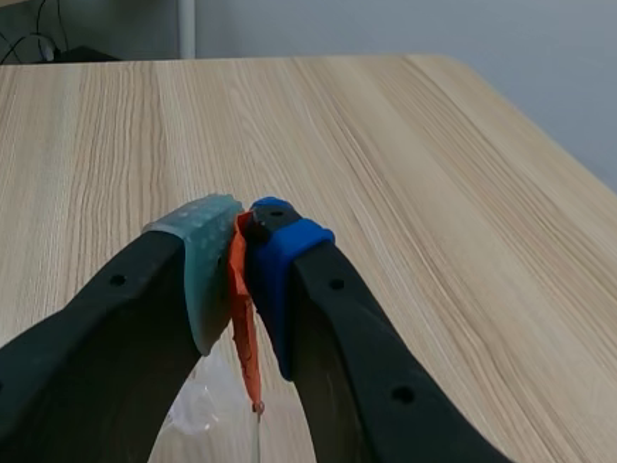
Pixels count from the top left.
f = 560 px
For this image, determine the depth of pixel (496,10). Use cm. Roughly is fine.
Depth: 86 cm.
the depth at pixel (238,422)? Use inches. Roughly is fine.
Roughly 12 in.
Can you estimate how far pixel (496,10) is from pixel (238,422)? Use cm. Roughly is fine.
About 79 cm apart.
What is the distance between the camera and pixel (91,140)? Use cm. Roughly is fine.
About 50 cm from the camera.
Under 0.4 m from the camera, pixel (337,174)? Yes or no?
no
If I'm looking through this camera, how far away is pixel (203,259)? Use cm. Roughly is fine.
I'd say 10 cm.
